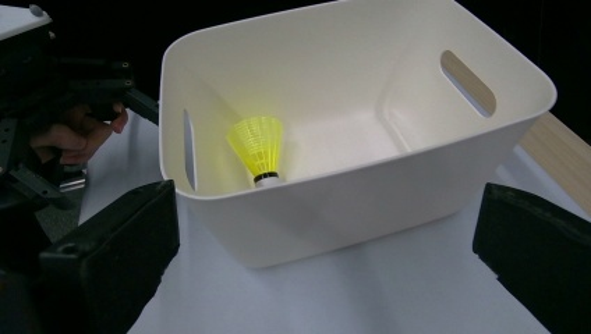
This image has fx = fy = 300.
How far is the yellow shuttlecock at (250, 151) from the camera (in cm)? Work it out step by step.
Physical size ≈ 4.8 cm
Opposite edges: (234, 151), (280, 151)
Apparent size = 280 − 234 = 46 px
Depth = focal length × physical size ÷ apparent size = 300 × 4.8 ÷ 46 = 31.3 cm
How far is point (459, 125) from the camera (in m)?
0.294
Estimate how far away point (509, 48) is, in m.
0.229
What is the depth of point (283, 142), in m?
0.373
